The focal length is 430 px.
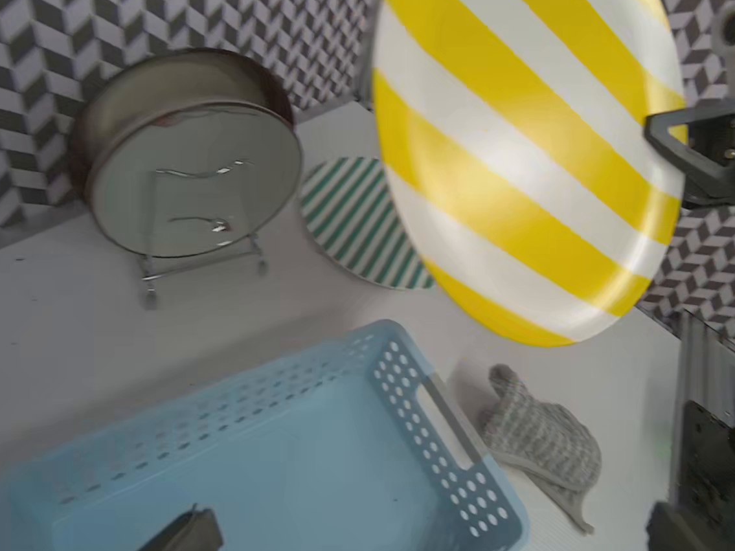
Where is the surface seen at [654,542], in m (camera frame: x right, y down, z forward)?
(0.054, 0.047, 0.079)

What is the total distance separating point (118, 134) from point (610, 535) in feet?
1.898

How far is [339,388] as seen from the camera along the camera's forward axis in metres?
0.454

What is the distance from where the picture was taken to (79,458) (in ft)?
1.013

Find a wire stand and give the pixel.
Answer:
(207, 267)

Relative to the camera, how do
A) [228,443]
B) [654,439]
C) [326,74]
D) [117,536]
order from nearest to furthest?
[117,536] < [228,443] < [654,439] < [326,74]

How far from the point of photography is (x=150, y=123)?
352 mm

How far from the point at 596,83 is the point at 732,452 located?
448 mm

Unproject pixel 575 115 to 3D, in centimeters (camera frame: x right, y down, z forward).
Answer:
(13.4, -9.6, 26.9)

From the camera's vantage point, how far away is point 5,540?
0.852 feet

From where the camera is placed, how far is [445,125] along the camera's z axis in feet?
0.764

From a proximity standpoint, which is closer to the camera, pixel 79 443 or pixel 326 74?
pixel 79 443

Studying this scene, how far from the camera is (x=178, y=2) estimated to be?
0.470 m

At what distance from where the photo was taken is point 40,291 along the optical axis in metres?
0.433

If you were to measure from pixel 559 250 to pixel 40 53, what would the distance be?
1.509ft

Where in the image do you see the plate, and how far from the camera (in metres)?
[528, 108], 0.256 metres

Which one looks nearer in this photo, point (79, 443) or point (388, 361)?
point (79, 443)

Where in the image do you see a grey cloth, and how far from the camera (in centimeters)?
(542, 439), 44.4 centimeters

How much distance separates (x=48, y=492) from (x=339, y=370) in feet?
0.784

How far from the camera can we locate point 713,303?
0.668m

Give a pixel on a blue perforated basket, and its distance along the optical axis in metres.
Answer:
[447,453], 0.399 metres
